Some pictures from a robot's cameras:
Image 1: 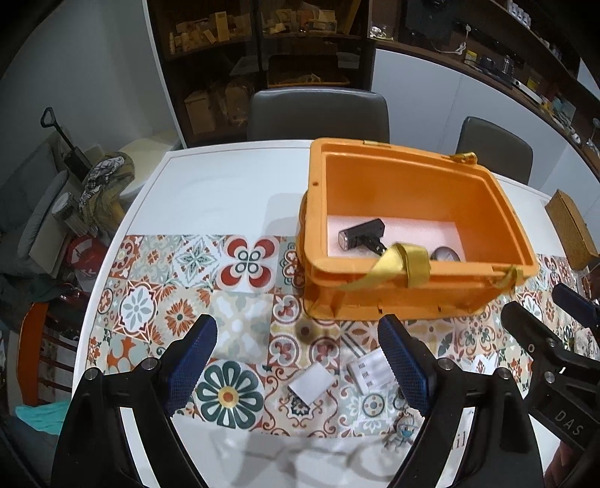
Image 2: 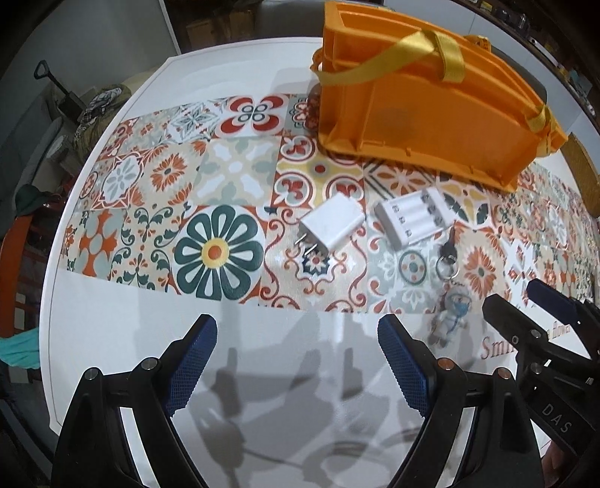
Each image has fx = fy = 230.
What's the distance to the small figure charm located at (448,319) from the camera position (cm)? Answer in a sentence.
From the lens, the small figure charm located at (448,319) is about 16.5 centimetres away.
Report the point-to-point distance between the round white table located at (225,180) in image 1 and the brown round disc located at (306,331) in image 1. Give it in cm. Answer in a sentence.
The distance separating the round white table located at (225,180) in image 1 and the brown round disc located at (306,331) in image 1 is roughly 34.7 centimetres.
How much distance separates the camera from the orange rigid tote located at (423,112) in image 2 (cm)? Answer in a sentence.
The depth at the orange rigid tote located at (423,112) in image 2 is 15.9 centimetres.
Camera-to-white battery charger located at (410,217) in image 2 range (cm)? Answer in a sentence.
The white battery charger located at (410,217) in image 2 lies at roughly 20.4 centimetres from the camera.
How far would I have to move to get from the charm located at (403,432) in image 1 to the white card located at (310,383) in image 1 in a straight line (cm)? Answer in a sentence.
The Euclidean distance from the charm located at (403,432) in image 1 to the white card located at (310,383) in image 1 measures 13.6 centimetres.
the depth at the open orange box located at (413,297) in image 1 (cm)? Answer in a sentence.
The open orange box located at (413,297) in image 1 sits 24.8 centimetres from the camera.
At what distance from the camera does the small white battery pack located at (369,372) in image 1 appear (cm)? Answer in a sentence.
The depth at the small white battery pack located at (369,372) in image 1 is 25.3 centimetres.
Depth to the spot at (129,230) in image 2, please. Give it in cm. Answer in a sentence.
The spot at (129,230) in image 2 is at a depth of 21.8 centimetres.
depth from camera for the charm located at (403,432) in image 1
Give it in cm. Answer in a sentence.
The image puts the charm located at (403,432) in image 1 at a depth of 19.4 centimetres.
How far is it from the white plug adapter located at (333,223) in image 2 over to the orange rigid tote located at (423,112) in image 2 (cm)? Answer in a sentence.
The direct distance between the white plug adapter located at (333,223) in image 2 and the orange rigid tote located at (423,112) in image 2 works out to 14.0 centimetres.
